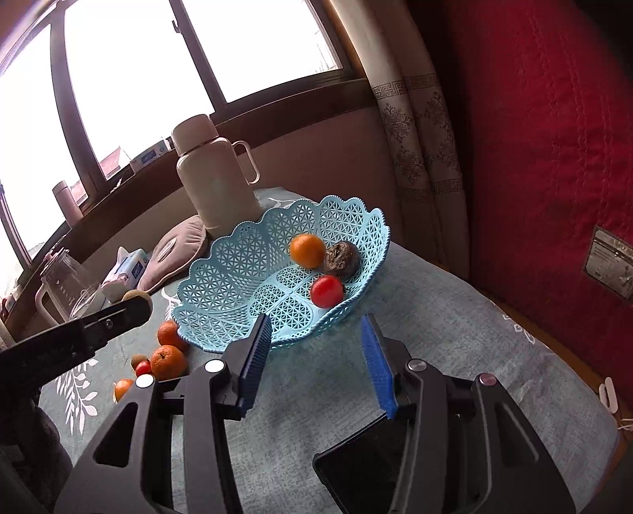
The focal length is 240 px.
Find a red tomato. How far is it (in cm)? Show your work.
Position in the image: (326, 291)
Endpoints: (311, 301), (341, 283)
Size in the image = sqrt((341 - 311)^2 + (301 - 283)^2) = 35 px
Real size ≈ 3.0 cm
Distance from the camera = focal length * real size / size in the image = 240 * 3.0 / 35 = 20.6 cm
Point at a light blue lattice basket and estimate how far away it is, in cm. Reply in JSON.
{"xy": [249, 275], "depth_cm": 29.1}
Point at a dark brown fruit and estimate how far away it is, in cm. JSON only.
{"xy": [341, 261], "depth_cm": 22.3}
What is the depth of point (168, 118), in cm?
62.5
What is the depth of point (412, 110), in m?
0.660
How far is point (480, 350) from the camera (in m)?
0.125
